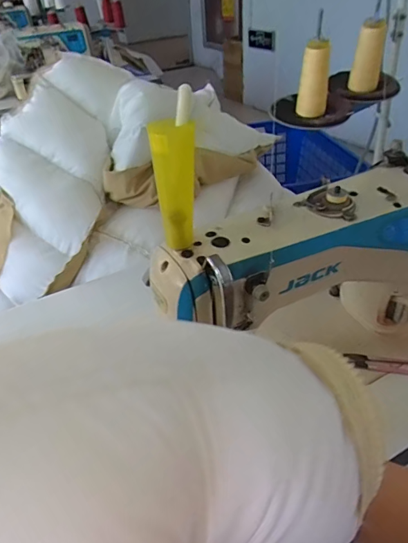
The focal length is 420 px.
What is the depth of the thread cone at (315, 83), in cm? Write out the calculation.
Endpoints: (321, 38), (309, 118)
Real size ≈ 12.6 cm
Apparent size = √((321 - 309)² + (118 - 38)²) = 81 px
Depth = focal length × real size / apparent size = 420 × 12.6 / 81 = 65.3 cm
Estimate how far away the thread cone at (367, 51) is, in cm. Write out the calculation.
Endpoints: (375, 18), (361, 93)
Real size ≈ 13.2 cm
Apparent size = √((375 - 361)² + (93 - 18)²) = 76 px
Depth = focal length × real size / apparent size = 420 × 13.2 / 76 = 72.9 cm
